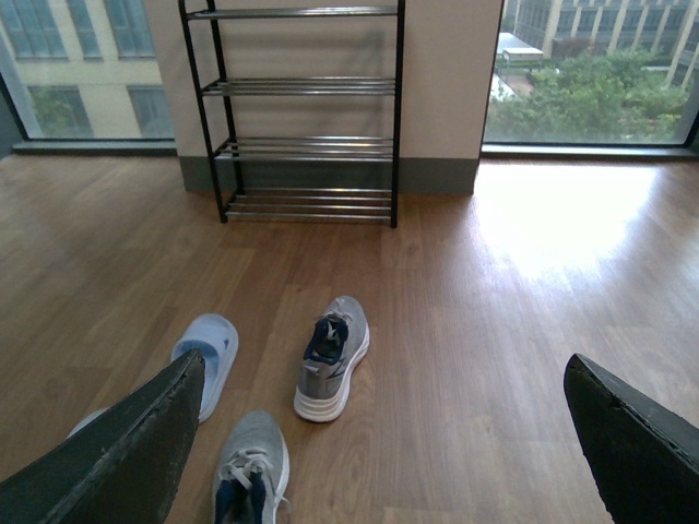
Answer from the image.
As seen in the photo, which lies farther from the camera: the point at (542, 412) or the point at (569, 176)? The point at (569, 176).
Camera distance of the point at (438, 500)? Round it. Approximately 60 centimetres.
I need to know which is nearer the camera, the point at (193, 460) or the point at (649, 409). The point at (649, 409).
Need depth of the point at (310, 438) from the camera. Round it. Approximately 68 centimetres.
